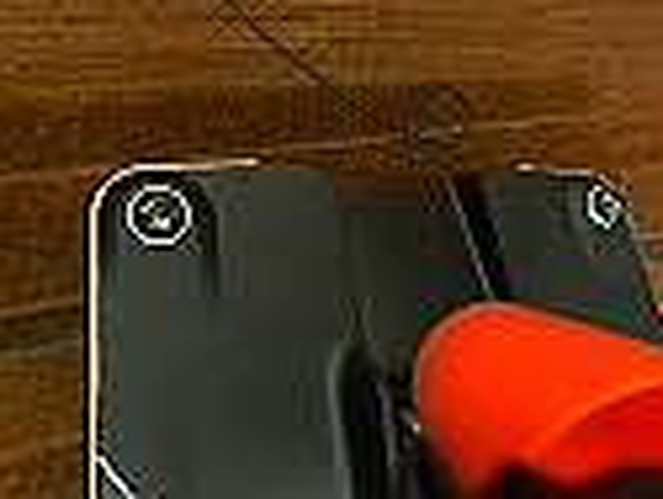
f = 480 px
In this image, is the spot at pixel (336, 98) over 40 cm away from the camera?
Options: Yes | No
Yes
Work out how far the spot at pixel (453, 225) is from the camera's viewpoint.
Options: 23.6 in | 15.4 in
23.6 in
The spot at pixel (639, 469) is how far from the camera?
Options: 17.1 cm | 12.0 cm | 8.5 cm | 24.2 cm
8.5 cm
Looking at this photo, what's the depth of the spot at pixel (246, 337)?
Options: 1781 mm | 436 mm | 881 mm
436 mm
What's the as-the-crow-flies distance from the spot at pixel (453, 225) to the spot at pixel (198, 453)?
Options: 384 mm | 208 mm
384 mm
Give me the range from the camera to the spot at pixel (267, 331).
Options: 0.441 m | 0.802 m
0.441 m
